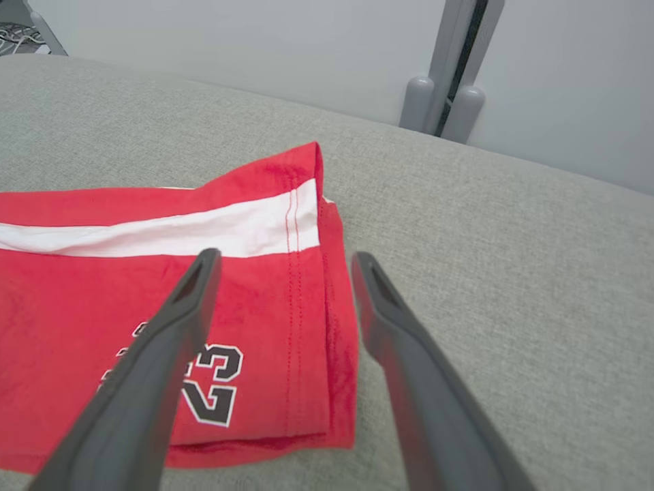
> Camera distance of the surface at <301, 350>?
6.2 inches
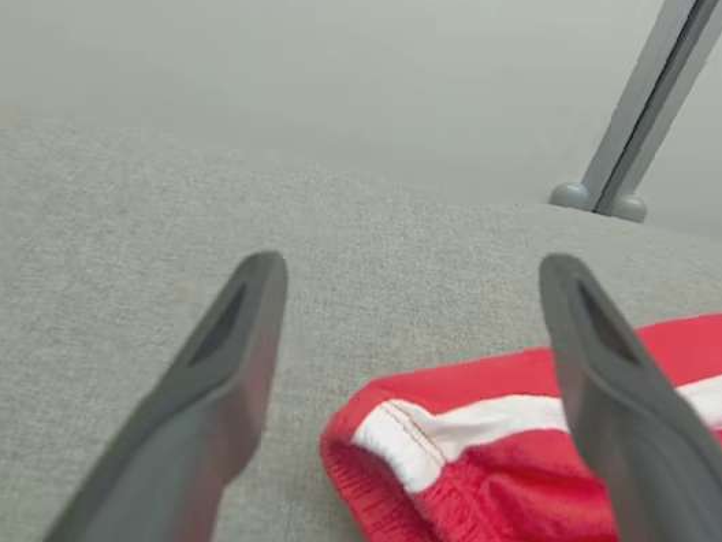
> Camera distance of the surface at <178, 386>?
3.2 inches
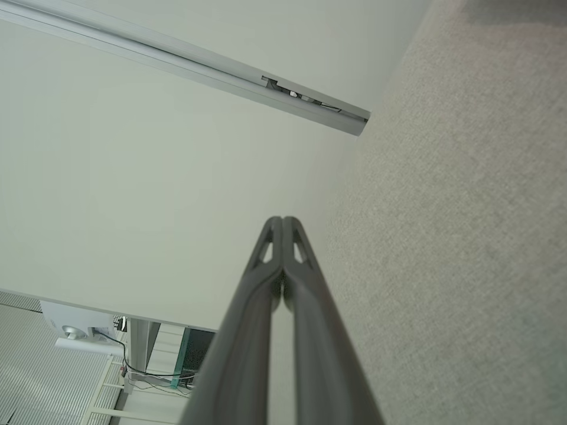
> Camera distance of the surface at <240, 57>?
23.6 inches
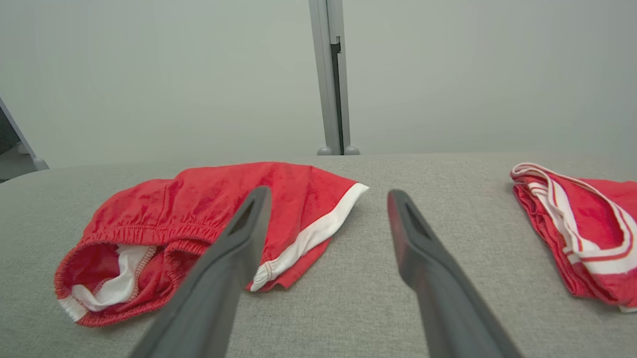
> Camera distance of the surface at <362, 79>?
26.4 inches
